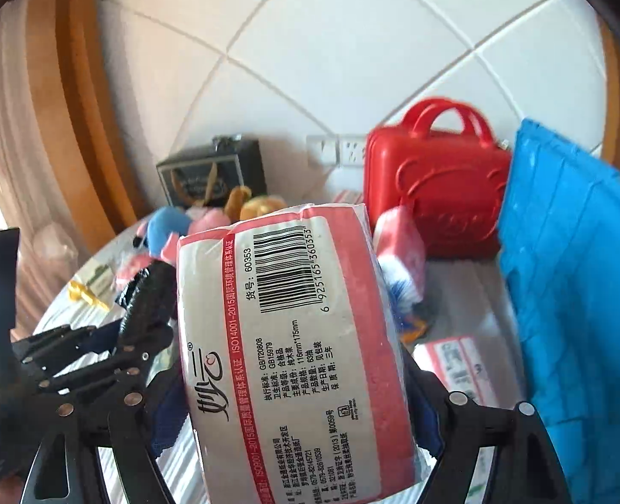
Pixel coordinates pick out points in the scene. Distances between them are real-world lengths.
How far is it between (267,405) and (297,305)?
36 mm

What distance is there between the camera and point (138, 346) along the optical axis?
0.412ft

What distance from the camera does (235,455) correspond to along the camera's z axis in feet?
0.216

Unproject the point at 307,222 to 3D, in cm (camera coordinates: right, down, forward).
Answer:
(-0.1, -1.2, 10.6)

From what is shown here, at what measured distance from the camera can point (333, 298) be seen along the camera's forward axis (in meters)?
0.091

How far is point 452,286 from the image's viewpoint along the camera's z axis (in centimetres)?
39.8

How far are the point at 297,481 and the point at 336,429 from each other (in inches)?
0.92

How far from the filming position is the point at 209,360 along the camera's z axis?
0.082 m

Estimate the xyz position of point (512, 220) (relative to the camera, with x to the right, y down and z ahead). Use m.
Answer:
(0.280, -0.049, 0.282)

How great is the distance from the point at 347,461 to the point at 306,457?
0.014 metres

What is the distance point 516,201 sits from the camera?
0.271m

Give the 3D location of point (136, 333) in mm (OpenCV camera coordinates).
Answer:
(-110, 50, 135)

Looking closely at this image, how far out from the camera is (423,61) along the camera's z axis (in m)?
0.434

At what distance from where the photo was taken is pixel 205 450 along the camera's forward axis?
0.067 m

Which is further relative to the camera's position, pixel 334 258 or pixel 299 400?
pixel 334 258

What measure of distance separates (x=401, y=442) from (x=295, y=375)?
0.045 metres

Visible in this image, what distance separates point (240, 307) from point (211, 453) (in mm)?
55

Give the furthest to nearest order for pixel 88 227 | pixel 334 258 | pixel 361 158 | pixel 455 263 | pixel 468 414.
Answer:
1. pixel 88 227
2. pixel 361 158
3. pixel 455 263
4. pixel 334 258
5. pixel 468 414

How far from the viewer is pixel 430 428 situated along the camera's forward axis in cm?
6.6

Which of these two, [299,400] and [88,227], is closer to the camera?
[299,400]

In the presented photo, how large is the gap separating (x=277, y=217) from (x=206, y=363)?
0.212ft

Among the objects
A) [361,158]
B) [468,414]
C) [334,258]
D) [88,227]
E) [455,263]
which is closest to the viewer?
[468,414]

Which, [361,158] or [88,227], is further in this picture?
[88,227]
